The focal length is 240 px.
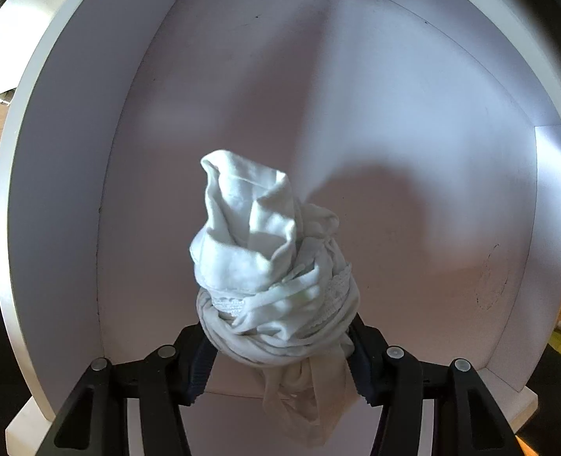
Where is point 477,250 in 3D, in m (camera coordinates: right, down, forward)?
(0.169, 0.018, 0.156)

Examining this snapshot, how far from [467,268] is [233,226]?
0.627 feet

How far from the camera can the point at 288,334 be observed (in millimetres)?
81

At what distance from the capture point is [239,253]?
0.08m

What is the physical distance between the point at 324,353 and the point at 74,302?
16.3cm

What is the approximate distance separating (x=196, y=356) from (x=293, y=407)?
2.22 inches

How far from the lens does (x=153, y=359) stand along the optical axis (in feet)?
0.22

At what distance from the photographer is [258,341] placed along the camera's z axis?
3.32 inches

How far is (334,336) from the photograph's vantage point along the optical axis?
0.09 metres

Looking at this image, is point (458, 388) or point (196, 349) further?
point (196, 349)

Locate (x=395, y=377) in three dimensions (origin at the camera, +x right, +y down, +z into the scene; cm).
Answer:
(4.0, 5.1, 6.5)

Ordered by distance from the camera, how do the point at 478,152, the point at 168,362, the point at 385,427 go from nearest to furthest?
the point at 385,427, the point at 168,362, the point at 478,152

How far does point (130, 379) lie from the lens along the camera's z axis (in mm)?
62

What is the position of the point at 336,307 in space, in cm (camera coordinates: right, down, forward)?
(2.1, 3.0, 8.8)

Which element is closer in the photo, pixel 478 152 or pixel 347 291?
pixel 347 291

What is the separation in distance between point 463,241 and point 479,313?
8.7 cm

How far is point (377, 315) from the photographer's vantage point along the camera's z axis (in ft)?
0.49

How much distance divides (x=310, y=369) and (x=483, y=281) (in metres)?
0.19

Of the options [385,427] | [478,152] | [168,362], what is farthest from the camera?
[478,152]

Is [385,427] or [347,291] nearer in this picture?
[385,427]

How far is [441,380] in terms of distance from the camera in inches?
2.42

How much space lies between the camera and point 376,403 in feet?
0.21
